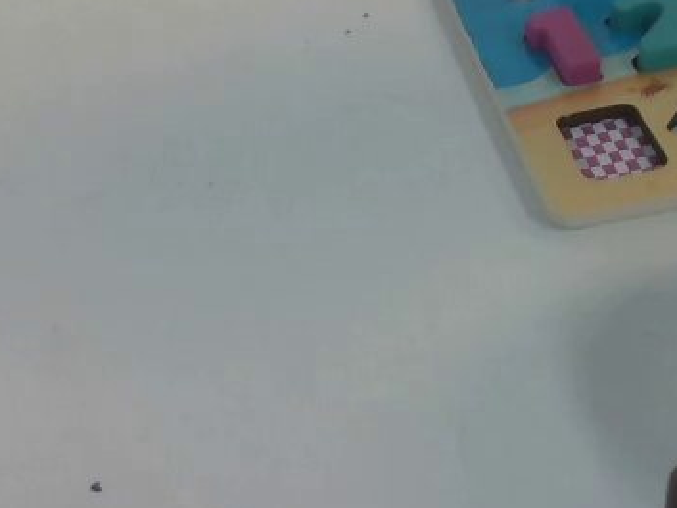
Say which is nearer to the lens: pixel column 560, row 319 or pixel column 649, row 23. pixel column 560, row 319
distance pixel column 73, row 54 and pixel column 484, row 169
[centimeters] Round it. Just the number. 19
So how far away from us is pixel column 484, row 169 in this picture, in centimeters? Round it. Just the number. 40
Checking: how far is pixel column 649, row 23 from pixel column 407, row 60, in centimeters? Round it. Just the number. 9
Pixel column 407, row 60: more than 30 centimeters from the lens or not? Yes
How much larger is the depth of pixel column 73, row 54 than that of pixel column 490, row 175, in centimeters? Round it. Just the number. 9
From where this photo was taken, how far away is pixel column 10, row 323, in centimeters? Round it. Just the number. 37
Work out how far pixel column 10, row 323 is from pixel column 490, row 175. [centimeters] Round it. Just the number. 17
